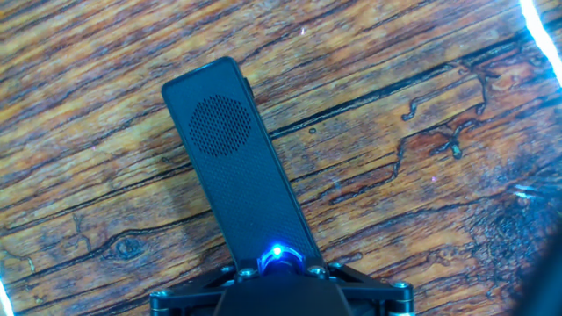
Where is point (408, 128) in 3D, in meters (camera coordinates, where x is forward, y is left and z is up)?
(0.332, -0.104, 0.029)

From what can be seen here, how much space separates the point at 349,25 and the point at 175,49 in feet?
0.498

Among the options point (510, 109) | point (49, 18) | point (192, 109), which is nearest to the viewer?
point (192, 109)

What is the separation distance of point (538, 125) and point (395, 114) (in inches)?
4.51

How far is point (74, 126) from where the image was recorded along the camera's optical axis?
0.355 m

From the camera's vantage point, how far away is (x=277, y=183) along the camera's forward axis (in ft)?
0.936

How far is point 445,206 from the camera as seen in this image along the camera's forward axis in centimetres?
33.0

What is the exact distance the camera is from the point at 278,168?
28.4 centimetres

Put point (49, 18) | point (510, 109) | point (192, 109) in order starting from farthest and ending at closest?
point (49, 18) → point (510, 109) → point (192, 109)

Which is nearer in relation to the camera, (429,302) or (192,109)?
(192,109)

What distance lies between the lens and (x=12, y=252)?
35.9 cm

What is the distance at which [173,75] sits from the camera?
1.136ft

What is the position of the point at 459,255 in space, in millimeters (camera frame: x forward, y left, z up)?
(330, -145, -77)

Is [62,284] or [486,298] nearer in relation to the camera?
[486,298]

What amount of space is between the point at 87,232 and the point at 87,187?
1.57 inches

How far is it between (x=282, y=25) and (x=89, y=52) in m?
0.172

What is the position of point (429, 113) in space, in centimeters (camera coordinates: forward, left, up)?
(33.0, -12.1, 4.1)

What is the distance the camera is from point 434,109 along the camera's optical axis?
1.082ft

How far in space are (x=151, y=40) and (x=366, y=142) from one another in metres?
0.207

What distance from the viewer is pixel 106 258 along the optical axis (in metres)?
0.353

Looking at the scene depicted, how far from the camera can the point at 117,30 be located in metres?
0.350

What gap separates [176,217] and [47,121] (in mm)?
144
